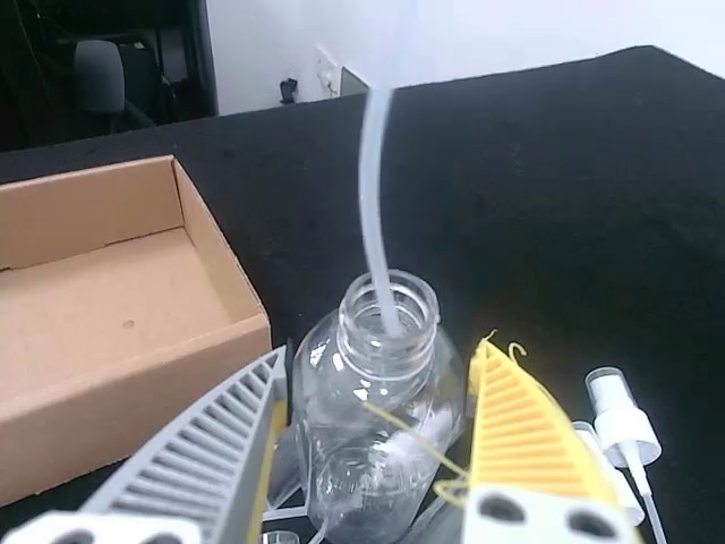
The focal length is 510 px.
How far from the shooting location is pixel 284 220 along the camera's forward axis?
365 mm

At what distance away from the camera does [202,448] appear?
0.092 m

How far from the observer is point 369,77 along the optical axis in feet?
4.442

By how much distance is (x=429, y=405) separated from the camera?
116 mm

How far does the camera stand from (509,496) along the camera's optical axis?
76 mm

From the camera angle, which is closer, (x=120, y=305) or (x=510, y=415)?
(x=510, y=415)

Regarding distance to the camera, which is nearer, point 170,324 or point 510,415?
point 510,415

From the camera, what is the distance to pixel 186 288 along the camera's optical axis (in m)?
0.304

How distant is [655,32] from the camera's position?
672 millimetres

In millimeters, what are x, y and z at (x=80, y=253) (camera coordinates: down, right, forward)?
(-8, -165, 318)

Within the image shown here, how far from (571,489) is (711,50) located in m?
0.739

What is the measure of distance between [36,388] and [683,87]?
679mm

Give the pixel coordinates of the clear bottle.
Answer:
(368, 452)

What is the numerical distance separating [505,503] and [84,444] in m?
0.183

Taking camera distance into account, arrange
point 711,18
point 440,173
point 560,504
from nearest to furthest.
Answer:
1. point 560,504
2. point 440,173
3. point 711,18

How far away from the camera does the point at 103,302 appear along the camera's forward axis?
294 millimetres

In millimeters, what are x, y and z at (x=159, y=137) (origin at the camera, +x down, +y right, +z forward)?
(-111, -165, 447)

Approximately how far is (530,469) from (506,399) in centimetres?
2.0
